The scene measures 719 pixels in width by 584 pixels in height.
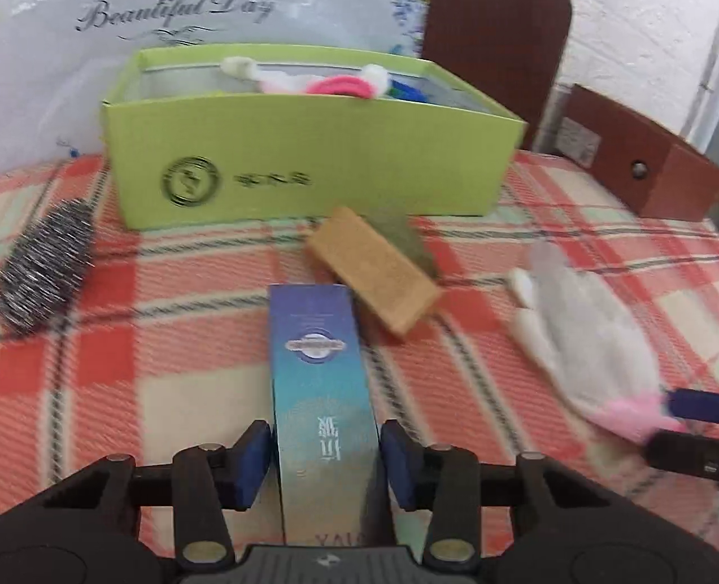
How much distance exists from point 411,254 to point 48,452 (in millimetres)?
210

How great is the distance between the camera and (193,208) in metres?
0.244

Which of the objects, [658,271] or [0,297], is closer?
[0,297]

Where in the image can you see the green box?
(311, 183)

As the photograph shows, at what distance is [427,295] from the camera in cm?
19.9

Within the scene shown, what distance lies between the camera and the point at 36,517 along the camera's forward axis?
52 mm

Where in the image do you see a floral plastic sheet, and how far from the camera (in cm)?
(164, 30), 28.2 cm

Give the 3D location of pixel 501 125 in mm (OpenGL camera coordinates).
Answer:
(101, 119, -269)

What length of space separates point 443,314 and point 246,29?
296 millimetres

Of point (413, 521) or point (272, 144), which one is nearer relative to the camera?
point (413, 521)

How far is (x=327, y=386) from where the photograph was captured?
0.479 ft

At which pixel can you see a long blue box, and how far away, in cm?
[322, 397], 14.3 cm

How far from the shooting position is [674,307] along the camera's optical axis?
1.061 feet

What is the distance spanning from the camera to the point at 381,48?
37.0 cm

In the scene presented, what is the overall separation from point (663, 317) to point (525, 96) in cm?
31.8

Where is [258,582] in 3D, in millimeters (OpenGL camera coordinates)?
(-14, -43, -50)

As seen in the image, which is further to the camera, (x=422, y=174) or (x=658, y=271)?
(x=658, y=271)

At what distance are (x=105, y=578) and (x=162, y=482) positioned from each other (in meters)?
0.039

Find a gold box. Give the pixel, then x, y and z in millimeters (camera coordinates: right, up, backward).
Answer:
[373, 279], at (7, 6, -210)

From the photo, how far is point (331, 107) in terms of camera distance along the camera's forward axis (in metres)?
0.225

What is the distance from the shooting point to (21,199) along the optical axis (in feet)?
0.806

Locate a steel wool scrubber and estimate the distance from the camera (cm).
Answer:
[46,267], 16.3 cm
